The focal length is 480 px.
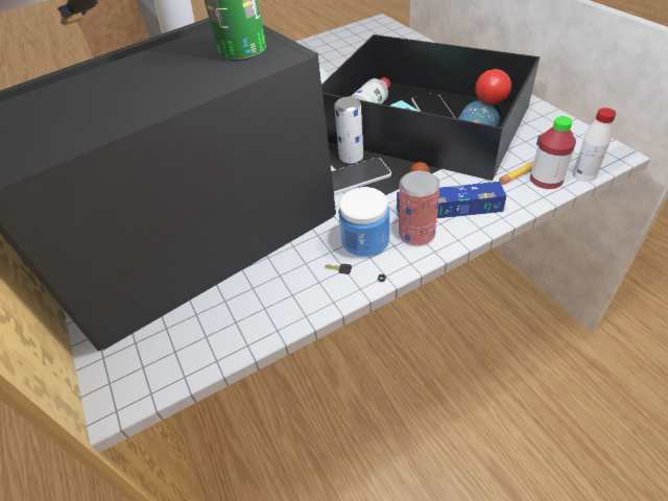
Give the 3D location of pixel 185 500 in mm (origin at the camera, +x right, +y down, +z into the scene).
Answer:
(-331, 556, 1074)

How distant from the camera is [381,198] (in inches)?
32.13

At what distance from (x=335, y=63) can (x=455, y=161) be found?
58.8 centimetres

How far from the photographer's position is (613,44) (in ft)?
3.496

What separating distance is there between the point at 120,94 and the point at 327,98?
46.2 cm

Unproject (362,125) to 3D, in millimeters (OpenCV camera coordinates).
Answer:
(61, -266, 1028)

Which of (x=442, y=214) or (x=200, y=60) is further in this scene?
(x=442, y=214)

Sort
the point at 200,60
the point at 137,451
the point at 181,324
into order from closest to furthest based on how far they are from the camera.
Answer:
the point at 200,60
the point at 181,324
the point at 137,451

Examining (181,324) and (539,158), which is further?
(539,158)

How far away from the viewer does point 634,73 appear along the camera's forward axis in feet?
3.449

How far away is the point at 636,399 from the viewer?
1354 mm

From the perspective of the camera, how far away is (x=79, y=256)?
2.136 ft

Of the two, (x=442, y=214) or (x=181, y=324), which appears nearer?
(x=181, y=324)

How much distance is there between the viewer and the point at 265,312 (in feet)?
2.595

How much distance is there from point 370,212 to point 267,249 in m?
0.204

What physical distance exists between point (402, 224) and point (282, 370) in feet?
2.754

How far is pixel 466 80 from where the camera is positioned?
3.817 ft

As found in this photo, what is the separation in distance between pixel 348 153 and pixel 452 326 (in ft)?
2.608

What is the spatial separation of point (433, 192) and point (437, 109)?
0.445 metres

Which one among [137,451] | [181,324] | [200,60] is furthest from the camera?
[137,451]

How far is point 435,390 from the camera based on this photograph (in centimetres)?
142.2

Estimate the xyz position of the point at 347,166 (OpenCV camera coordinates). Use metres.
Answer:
(0.028, -0.178, 1.025)

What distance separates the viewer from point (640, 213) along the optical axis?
118.1cm
